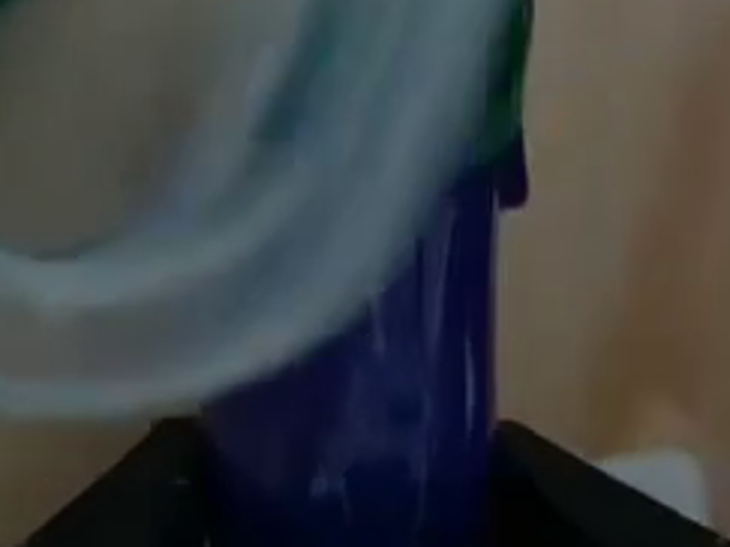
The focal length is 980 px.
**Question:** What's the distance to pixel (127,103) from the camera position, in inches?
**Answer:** 4.9 inches.

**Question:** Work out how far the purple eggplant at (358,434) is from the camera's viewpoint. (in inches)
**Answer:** 3.4 inches.

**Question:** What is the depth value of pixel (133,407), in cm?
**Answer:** 11.8 centimeters.

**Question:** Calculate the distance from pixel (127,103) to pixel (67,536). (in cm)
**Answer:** 6.6 centimeters.

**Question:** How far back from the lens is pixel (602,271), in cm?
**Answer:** 17.1 centimeters.

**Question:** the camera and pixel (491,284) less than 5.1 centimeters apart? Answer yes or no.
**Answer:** No.

